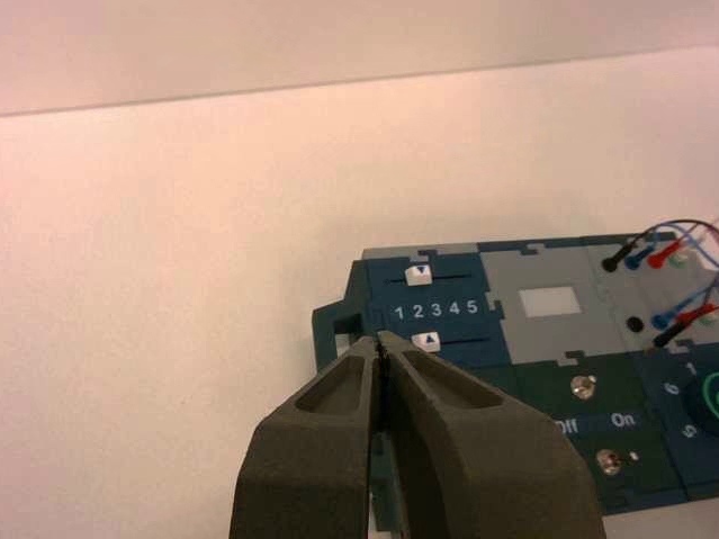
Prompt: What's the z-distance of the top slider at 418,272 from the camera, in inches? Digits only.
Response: 15

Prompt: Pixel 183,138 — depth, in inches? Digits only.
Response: 22

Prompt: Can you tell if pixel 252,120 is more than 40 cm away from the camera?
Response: Yes.

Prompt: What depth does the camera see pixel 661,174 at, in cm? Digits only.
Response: 62

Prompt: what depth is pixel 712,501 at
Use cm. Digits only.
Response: 43

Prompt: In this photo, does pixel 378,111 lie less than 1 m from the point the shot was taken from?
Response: Yes.

